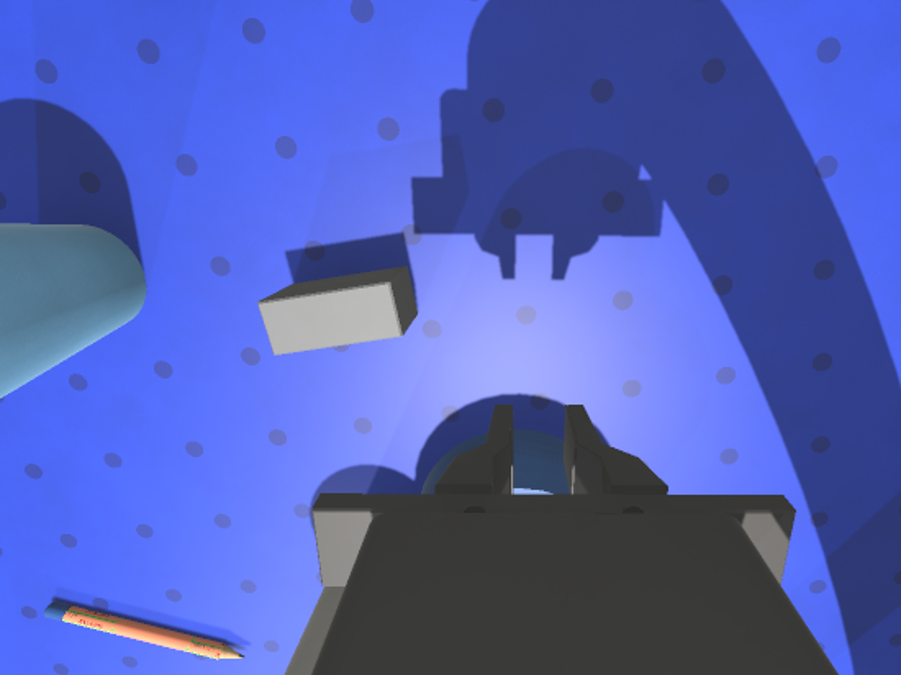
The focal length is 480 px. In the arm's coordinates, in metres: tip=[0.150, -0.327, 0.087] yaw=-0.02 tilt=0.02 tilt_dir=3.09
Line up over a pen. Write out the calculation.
Pen: pixel (140, 631)
Spot straight below the gripper: (530, 339)
Offset right in the picture ~ -0.231 m
Offset up in the picture ~ -0.185 m
Picture right, in the arm's axes = (cos(yaw), sin(yaw)) = (cos(-0.02), sin(-0.02)) = (1.000, -0.020)
Picture up, in the arm's axes = (-sin(yaw), cos(yaw)) = (0.020, 1.000)
Move = offset right * picture right + offset up * picture up = -0.231 * (1.000, -0.020) + (-0.185) * (0.020, 1.000) = (-0.235, -0.180) m
New position = tip + move = (0.150, -0.327) + (-0.235, -0.180) = (-0.085, -0.507) m
Distance to move = sqrt((-0.235)**2 + (-0.180)**2) = 0.296 m
Lined up to begin with (within 0.02 m)? 0.296 >= 0.02, so no
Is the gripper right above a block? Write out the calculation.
Block: pixel (339, 310)
Spot straight below the gripper: (530, 339)
Offset right in the picture ~ -0.081 m
Offset up in the picture ~ 0.024 m
Picture right, in the arm's axes = (cos(yaw), sin(yaw)) = (cos(-0.02), sin(-0.02)) = (1.000, -0.020)
Picture up, in the arm's axes = (-sin(yaw), cos(yaw)) = (0.020, 1.000)
Move = offset right * picture right + offset up * picture up = -0.081 * (1.000, -0.020) + 0.024 * (0.020, 1.000) = (-0.081, 0.026) m
New position = tip + move = (0.150, -0.327) + (-0.081, 0.026) = (0.069, -0.301) m
Distance to move = sqrt((-0.081)**2 + 0.026**2) = 0.085 m
Lined up (within 0.02 m)? 0.085 >= 0.02, so no
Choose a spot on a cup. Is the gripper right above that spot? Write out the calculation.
Cup: pixel (49, 297)
Spot straight below the gripper: (530, 339)
Offset right in the picture ~ -0.180 m
Offset up in the picture ~ 0.035 m
Picture right, in the arm's axes = (cos(yaw), sin(yaw)) = (cos(-0.02), sin(-0.02)) = (1.000, -0.020)
Picture up, in the arm's axes = (-sin(yaw), cos(yaw)) = (0.020, 1.000)
Move = offset right * picture right + offset up * picture up = -0.180 * (1.000, -0.020) + 0.035 * (0.020, 1.000) = (-0.179, 0.039) m
New position = tip + move = (0.150, -0.327) + (-0.179, 0.039) = (-0.029, -0.288) m
Distance to move = sqrt((-0.179)**2 + 0.039**2) = 0.183 m
Lined up (within 0.02 m)? 0.183 >= 0.02, so no
